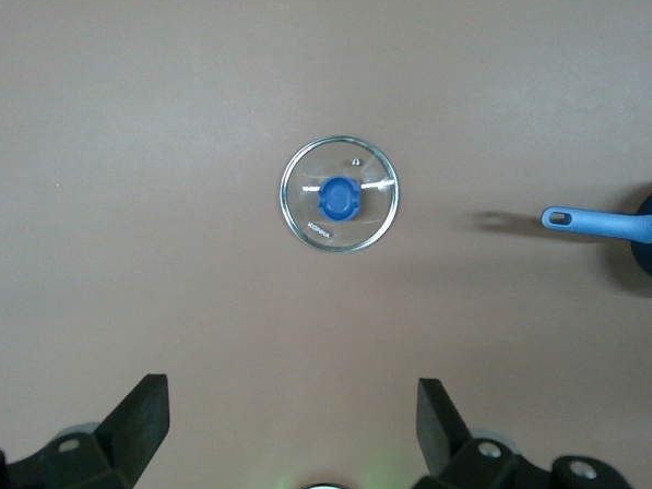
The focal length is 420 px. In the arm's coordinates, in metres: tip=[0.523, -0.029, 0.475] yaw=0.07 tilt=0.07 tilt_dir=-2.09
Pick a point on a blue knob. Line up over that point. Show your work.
Blue knob: pixel (340, 193)
Where the gripper would land: (326, 236)
Error right in the image ≈ 0.022 m
Error up in the image ≈ 0.066 m
Image right, in the arm's axes = (cos(yaw), sin(yaw)) = (cos(0.07), sin(0.07)) = (0.998, 0.070)
Image up, in the arm's axes = (-sin(yaw), cos(yaw)) = (-0.070, 0.998)
Move = error right · image right + error up · image up = 0.022 · (0.998, 0.070) + 0.066 · (-0.070, 0.998) = (0.017, 0.067) m
Target = tip + move = (0.523, -0.029) + (0.017, 0.067) = (0.540, 0.038) m
Distance to move = √(0.017² + 0.067²) = 0.069 m
Already lined up (within 0.02 m)? 0.069 ≥ 0.02, so no
